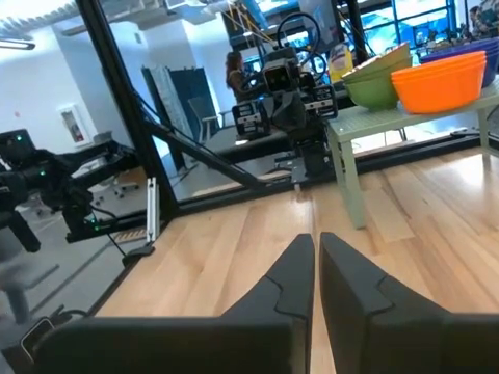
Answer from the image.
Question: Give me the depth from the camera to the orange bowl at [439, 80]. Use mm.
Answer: Approximately 436 mm.

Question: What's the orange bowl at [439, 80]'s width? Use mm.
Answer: Approximately 70 mm.

